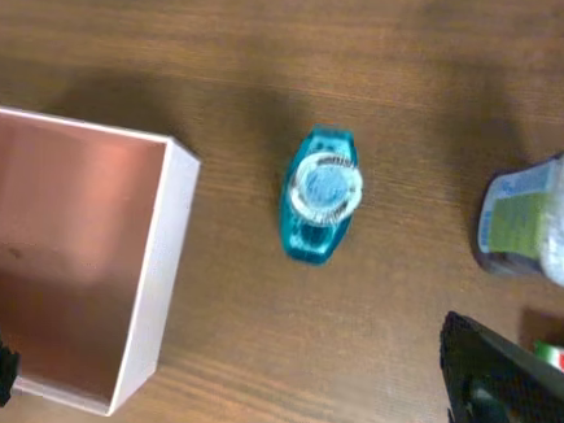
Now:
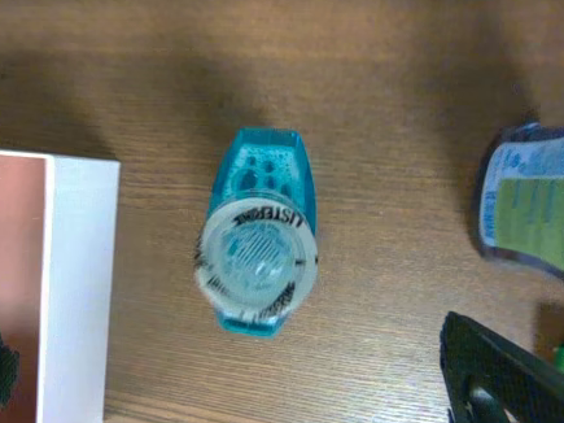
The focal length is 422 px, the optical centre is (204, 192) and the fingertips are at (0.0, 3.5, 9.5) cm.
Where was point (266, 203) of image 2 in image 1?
[335, 155]
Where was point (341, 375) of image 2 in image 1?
[358, 352]
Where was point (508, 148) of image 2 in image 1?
[502, 178]
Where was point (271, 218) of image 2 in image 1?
[338, 164]
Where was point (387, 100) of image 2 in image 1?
[412, 137]
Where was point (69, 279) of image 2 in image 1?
[164, 236]
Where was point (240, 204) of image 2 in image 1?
[319, 155]
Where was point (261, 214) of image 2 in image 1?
[332, 161]
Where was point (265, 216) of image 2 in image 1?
[334, 162]
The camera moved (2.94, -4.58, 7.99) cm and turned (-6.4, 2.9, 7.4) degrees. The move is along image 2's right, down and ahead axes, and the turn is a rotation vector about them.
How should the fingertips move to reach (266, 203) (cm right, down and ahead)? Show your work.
Same point in image 1: (335, 155)
Lens distortion: small
Corrected for the turn = (335, 155) rotated by (6.4, -2.9, -7.4) degrees = (305, 92)
Shift in y = 92 − 203 = -111 px
Pixels from centre = 92 − 192 = -100 px
Depth = (focal length × move down − pixels from centre × move ahead) ÷ shift = (422 × (-4.58) − (-100) × 7.99) ÷ (-111) = (-1932.76 − (-799)) ÷ (-111) = -1133.76 ÷ (-111) = 10.2 cm
Right of the camera = (x − centre x) × depth ÷ focal length = (266 − 204) × 10.2 ÷ 422 = 1.5 cm
Down from the camera = (y − centre y) × depth ÷ focal length = (203 − 192) × 10.2 ÷ 422 = 0.3 cm
Offset = (right, down, depth) − fingertips = (1.5, 0.3, 10.2) − (0.0, 3.5, 9.5) = (1.5, -3.2, 0.7) cm
Between the fingers? no
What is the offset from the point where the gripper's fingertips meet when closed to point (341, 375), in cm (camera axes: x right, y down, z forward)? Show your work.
Same point in image 1: (358, 352)
Lens distortion: small
Corrected for the turn = (358, 352) rotated by (6.4, -2.9, -7.4) degrees = (345, 279)
Shift in y = 279 − 375 = -96 px
Pixels from centre = 279 − 192 = 87 px
Depth = (focal length × move down − pixels from centre × move ahead) ÷ shift = (422 × (-4.58) − 87 × 7.99) ÷ (-96) = (-1932.76 − 695.13) ÷ (-96) = -2627.89 ÷ (-96) = 27.4 cm
Right of the camera ≈ 8.9 cm
Down from the camera ≈ 12.0 cm
Offset = (right, down, depth) − fingertips = (8.9, 12.0, 27.4) − (0.0, 3.5, 9.5) = (8.9, 8.5, 17.9) cm
Between the fingers? no
